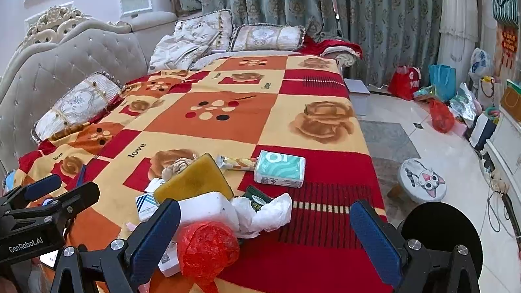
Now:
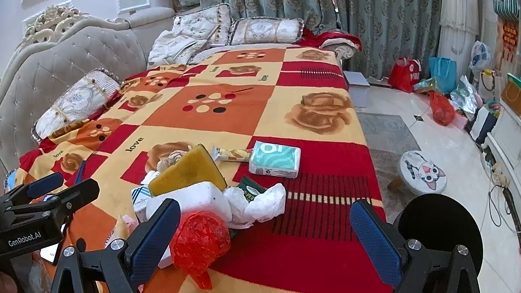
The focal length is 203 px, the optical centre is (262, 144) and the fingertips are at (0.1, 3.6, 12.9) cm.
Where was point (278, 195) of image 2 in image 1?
[285, 205]
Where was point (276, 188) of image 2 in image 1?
[282, 198]
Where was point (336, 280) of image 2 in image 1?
[340, 286]
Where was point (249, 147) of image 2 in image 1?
[254, 156]
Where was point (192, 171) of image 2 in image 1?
[199, 180]
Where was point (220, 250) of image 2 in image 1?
[229, 260]
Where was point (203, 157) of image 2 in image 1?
[210, 166]
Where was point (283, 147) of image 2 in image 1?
[288, 157]
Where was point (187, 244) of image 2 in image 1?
[197, 254]
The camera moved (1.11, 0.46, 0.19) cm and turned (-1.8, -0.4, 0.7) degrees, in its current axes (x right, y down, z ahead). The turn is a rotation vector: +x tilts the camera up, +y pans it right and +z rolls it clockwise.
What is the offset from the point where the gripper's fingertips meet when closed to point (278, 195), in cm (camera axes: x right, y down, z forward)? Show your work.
Same point in image 1: (285, 205)
Lens distortion: small
Corrected for the turn = (285, 205) rotated by (1.8, 0.4, -0.7) degrees = (287, 198)
Shift in x = 287 - 278 = 9 px, too small to triangulate
Depth by eye ≈ 23.9 cm
Right of the camera ≈ 2.0 cm
Down from the camera ≈ 6.2 cm
From the fingertips = (right, down, depth) - fingertips = (2.0, 6.2, 23.9) - (0.1, 3.6, 12.9) = (1.9, 2.6, 11.0) cm
Between the fingers? no
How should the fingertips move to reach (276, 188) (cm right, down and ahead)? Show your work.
Same point in image 1: (282, 198)
Lens distortion: small
Corrected for the turn = (282, 198) rotated by (1.8, 0.4, -0.7) degrees = (284, 191)
Shift in x = 284 - 276 = 8 px, too small to triangulate
Depth by eye ≈ 24.5 cm
Right of the camera = (x - centre x) × depth / focal length = (276 - 262) × 24.5 / 203 = 1.7 cm
Down from the camera = (y - centre y) × depth / focal length = (188 - 144) × 24.5 / 203 = 5.3 cm
From the fingertips = (right, down, depth) - fingertips = (1.7, 5.3, 24.5) - (0.1, 3.6, 12.9) = (1.6, 1.7, 11.6) cm
Between the fingers? no
